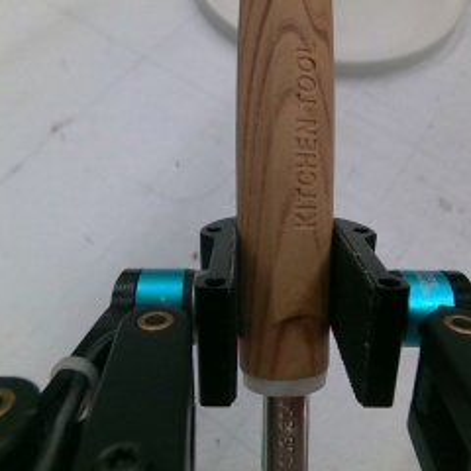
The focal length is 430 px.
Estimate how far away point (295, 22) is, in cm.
8.7
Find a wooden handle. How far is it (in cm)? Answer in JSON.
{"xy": [285, 42], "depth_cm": 8.7}
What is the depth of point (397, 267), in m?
0.227
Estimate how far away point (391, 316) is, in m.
0.074
